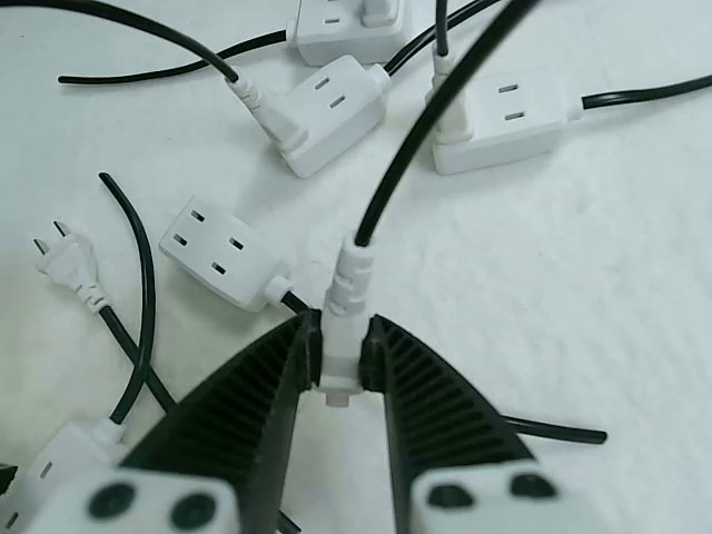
Please tell me the depth of the point at (x=471, y=188) as seen from the camera. Give it in mm. Number only. 203
Depth reading at the point at (x=551, y=295) (mm)? Number only. 184
How far off is the loose plug seen at (x=62, y=259) from whoever took this picture (mm)? Number only. 240
